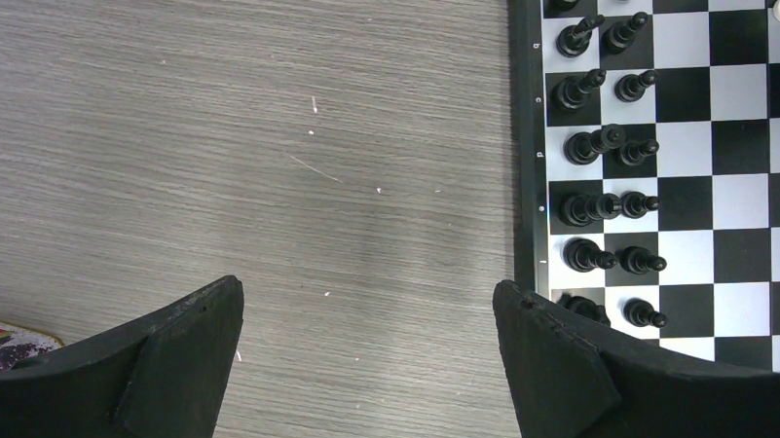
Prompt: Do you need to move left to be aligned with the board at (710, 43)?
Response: no

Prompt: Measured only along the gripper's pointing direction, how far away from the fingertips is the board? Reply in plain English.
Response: 0.157 m in the pointing direction.

